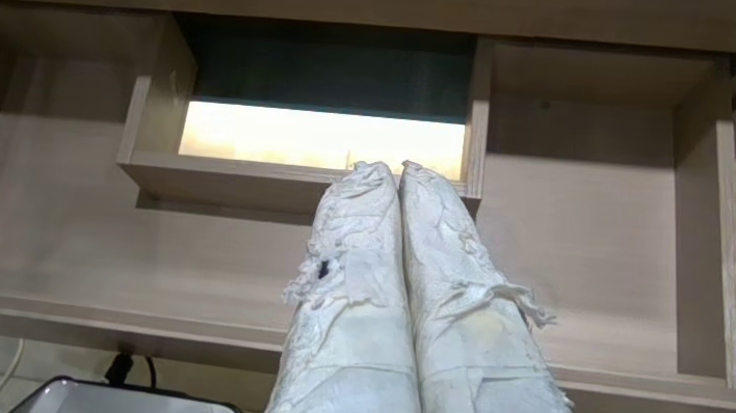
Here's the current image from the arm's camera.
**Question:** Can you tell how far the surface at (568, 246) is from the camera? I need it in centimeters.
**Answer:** Its depth is about 82.4 centimeters.

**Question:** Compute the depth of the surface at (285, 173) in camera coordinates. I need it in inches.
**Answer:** Estimated at 29.4 inches.

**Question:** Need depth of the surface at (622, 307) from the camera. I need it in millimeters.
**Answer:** Roughly 792 millimeters.

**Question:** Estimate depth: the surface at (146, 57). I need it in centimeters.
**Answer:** The camera is 81.2 centimeters from the surface at (146, 57).

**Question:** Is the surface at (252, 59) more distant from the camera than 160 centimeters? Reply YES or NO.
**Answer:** NO

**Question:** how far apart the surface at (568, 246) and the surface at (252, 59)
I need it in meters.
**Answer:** My estimate is 0.506 meters.

